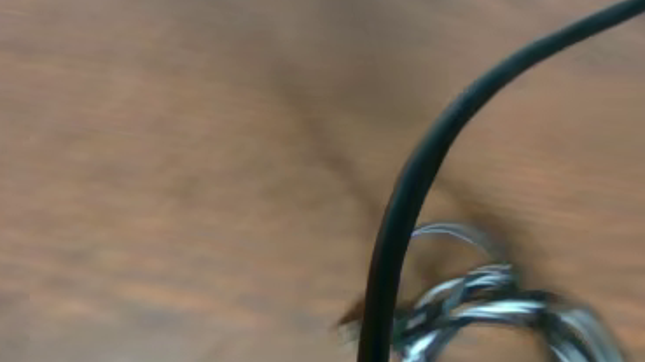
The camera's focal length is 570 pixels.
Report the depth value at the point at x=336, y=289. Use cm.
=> 33.2 cm
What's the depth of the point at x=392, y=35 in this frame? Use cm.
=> 37.6 cm
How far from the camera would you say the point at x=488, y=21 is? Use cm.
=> 38.9 cm
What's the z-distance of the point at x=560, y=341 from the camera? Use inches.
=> 13.4 in
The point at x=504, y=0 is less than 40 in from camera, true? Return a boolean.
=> True
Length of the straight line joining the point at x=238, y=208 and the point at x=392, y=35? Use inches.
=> 6.0 in
